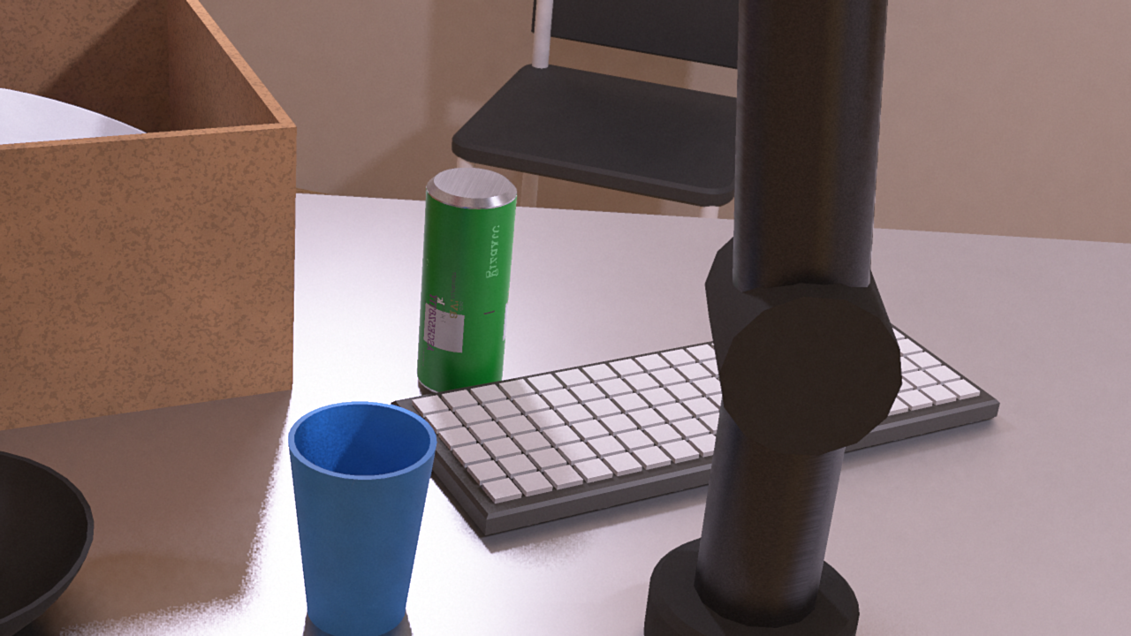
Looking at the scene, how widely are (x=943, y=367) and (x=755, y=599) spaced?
13.63 inches

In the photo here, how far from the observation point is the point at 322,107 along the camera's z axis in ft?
11.190

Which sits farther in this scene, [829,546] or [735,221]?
[829,546]

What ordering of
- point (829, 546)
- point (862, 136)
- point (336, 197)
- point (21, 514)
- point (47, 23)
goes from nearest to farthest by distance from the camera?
point (862, 136) → point (21, 514) → point (829, 546) → point (47, 23) → point (336, 197)

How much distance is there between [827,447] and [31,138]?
573 mm

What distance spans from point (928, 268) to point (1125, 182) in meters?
1.912

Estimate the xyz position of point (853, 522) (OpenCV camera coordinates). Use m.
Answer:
(0.161, 0.115, 0.958)

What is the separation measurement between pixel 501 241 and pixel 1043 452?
1.170 ft

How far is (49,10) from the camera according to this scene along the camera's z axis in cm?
116.3

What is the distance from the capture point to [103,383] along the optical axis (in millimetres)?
980

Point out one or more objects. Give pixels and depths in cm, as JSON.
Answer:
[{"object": "cup", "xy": [359, 512], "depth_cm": 78.6}, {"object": "can", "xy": [465, 278], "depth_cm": 99.8}]

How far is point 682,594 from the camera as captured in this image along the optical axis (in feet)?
2.710

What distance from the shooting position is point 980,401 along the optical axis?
1.066 meters

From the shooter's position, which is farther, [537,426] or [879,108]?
[537,426]

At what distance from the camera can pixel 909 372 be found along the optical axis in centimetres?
109.0

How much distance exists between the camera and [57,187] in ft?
3.003

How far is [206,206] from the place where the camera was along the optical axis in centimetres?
95.6

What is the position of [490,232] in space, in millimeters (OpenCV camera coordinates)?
(-43, -49, 989)
